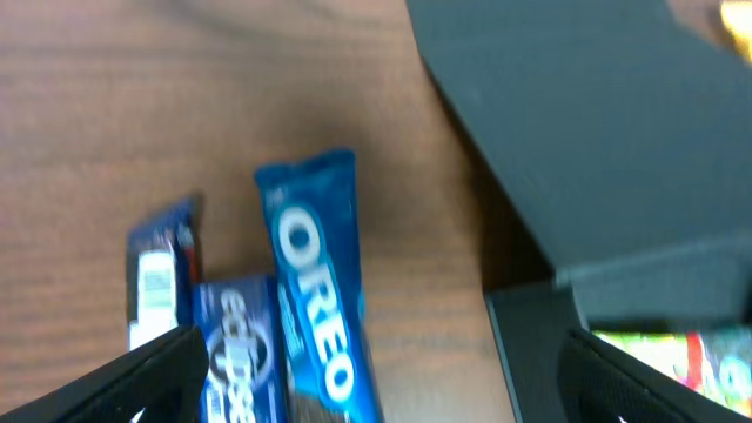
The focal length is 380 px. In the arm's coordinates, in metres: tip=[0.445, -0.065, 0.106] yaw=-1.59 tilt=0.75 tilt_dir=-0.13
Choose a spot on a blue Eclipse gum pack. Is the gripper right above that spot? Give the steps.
Blue Eclipse gum pack: pixel (236, 304)
Going straight down, the gripper lands at: (358, 338)
Offset right in the image ≈ -0.057 m
Offset up in the image ≈ 0.015 m
Image right, in the arm's axes = (cos(yaw), sin(yaw)) = (cos(-1.59), sin(-1.59)) = (-0.019, -1.000)
Image up, in the arm's axes = (-sin(yaw), cos(yaw)) = (1.000, -0.019)
Move = offset right × image right + offset up × image up = -0.057 × (-0.019, -1.000) + 0.015 × (1.000, -0.019) = (0.016, 0.057) m
Target = tip + move = (0.445, -0.065) + (0.016, 0.057) = (0.461, -0.008) m
Length of the move = √(0.016² + 0.057²) = 0.059 m
Lined up (within 0.02 m)? 0.059 ≥ 0.02, so no
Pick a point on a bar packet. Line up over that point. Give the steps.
Bar packet: pixel (162, 262)
Going straight down, the gripper lands at: (358, 338)
Offset right in the image ≈ -0.093 m
Offset up in the image ≈ 0.033 m
Image right, in the arm's axes = (cos(yaw), sin(yaw)) = (cos(-1.59), sin(-1.59)) = (-0.019, -1.000)
Image up, in the arm's axes = (-sin(yaw), cos(yaw)) = (1.000, -0.019)
Move = offset right × image right + offset up × image up = -0.093 × (-0.019, -1.000) + 0.033 × (1.000, -0.019) = (0.035, 0.092) m
Target = tip + move = (0.445, -0.065) + (0.035, 0.092) = (0.480, 0.027) m
Length of the move = √(0.035² + 0.092²) = 0.098 m
Lined up already (within 0.02 m)? 0.098 ≥ 0.02, so no
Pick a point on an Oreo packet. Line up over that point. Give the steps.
Oreo packet: pixel (307, 188)
Going straight down, the gripper lands at: (358, 338)
Offset right in the image ≈ -0.026 m
Offset up in the image ≈ 0.070 m
Image right, in the arm's axes = (cos(yaw), sin(yaw)) = (cos(-1.59), sin(-1.59)) = (-0.019, -1.000)
Image up, in the arm's axes = (-sin(yaw), cos(yaw)) = (1.000, -0.019)
Move = offset right × image right + offset up × image up = -0.026 × (-0.019, -1.000) + 0.070 × (1.000, -0.019) = (0.070, 0.025) m
Target = tip + move = (0.445, -0.065) + (0.070, 0.025) = (0.515, -0.040) m
Length of the move = √(0.070² + 0.025²) = 0.074 m
Lined up already (within 0.02 m)? 0.074 ≥ 0.02, so no
